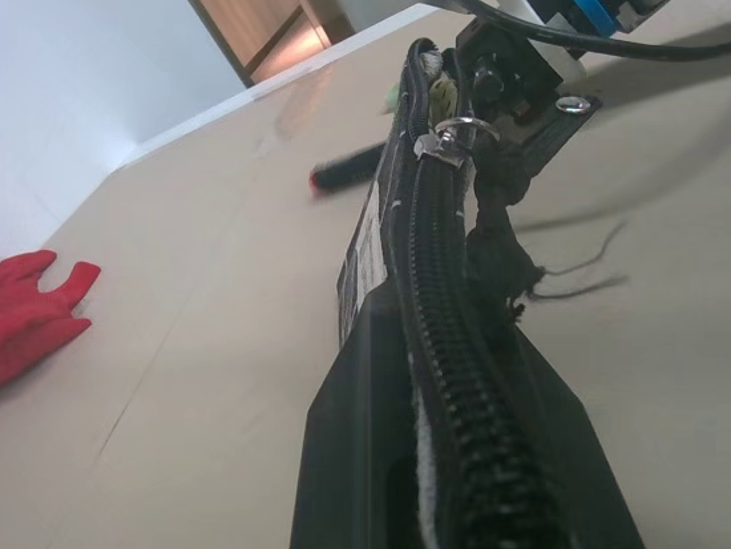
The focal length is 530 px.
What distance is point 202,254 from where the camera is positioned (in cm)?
41.4

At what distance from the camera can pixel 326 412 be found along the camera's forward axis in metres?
0.068

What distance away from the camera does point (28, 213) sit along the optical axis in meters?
0.720

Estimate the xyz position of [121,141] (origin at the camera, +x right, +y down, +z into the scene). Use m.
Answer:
(-0.415, -0.228, 0.894)

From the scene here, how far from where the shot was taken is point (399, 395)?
63 mm

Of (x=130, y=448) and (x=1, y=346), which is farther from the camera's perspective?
(x=1, y=346)

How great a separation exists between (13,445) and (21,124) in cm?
58.6

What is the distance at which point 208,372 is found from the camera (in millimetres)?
288

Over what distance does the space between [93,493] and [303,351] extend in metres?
0.126

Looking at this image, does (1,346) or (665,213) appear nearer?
(665,213)

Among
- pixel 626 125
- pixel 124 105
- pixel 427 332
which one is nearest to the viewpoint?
pixel 427 332

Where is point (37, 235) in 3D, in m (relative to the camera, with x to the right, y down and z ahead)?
(-0.450, -0.053, 0.724)

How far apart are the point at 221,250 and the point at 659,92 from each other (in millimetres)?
305

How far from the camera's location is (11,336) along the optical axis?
0.380 metres

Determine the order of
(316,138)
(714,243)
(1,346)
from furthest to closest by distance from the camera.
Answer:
(316,138) → (1,346) → (714,243)

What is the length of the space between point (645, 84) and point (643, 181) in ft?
0.279

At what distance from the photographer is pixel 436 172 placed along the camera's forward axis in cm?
8.1

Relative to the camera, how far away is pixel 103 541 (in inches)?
9.13

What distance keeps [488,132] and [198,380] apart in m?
0.234

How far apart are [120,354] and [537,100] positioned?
1.008 feet

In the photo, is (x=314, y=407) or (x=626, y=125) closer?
(x=314, y=407)

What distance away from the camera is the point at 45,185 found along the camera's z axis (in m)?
0.754

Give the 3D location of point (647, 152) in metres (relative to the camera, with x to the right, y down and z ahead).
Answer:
(0.128, -0.056, 0.233)
